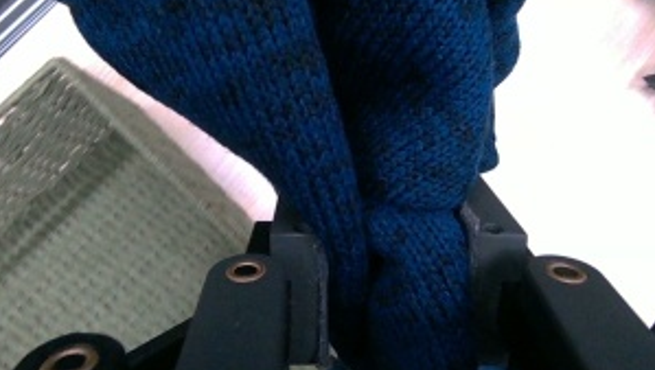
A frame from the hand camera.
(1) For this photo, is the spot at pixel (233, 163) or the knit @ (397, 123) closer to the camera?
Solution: knit @ (397, 123)
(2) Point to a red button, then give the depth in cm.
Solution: Not in the image
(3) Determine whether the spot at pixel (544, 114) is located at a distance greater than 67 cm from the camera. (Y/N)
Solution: N
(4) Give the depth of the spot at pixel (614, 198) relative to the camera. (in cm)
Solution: 40.5
